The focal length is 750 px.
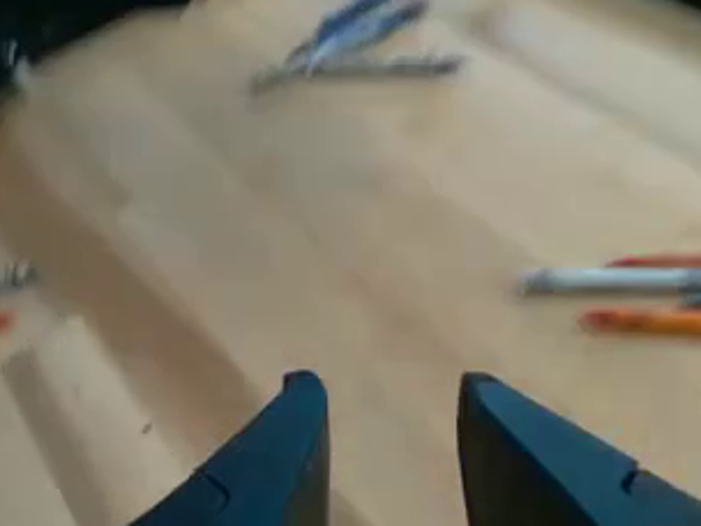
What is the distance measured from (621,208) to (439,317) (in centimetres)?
10.0

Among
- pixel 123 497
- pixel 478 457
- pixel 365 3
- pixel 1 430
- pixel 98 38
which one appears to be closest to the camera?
pixel 478 457

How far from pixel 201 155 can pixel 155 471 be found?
0.187 m

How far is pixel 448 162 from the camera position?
380 millimetres

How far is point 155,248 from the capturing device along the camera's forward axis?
1.232ft

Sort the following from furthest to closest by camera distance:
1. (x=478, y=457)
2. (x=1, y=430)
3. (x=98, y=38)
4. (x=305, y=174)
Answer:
(x=98, y=38) → (x=305, y=174) → (x=1, y=430) → (x=478, y=457)

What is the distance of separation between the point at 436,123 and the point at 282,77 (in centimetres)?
10.5

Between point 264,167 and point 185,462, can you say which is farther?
point 264,167

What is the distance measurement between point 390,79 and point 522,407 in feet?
1.177

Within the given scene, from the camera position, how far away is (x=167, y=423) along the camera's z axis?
1.016ft

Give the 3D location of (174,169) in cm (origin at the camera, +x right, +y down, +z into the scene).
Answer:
(-9.8, -5.2, 41.2)

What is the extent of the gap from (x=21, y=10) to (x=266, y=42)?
185 millimetres

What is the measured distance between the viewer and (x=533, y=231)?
0.343 meters

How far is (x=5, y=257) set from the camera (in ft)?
1.278

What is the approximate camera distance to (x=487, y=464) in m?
0.090

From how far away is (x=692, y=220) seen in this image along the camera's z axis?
1.094 feet

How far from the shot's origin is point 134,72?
1.566 ft

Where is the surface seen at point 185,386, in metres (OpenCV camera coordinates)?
(-0.071, 0.053, 0.320)

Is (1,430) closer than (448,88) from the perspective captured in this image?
Yes

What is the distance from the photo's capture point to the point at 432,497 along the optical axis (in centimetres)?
27.3

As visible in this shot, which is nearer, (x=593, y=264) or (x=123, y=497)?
(x=123, y=497)

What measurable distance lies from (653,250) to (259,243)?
0.180 m

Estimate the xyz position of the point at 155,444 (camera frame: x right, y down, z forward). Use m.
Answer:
(-0.080, 0.074, 0.304)
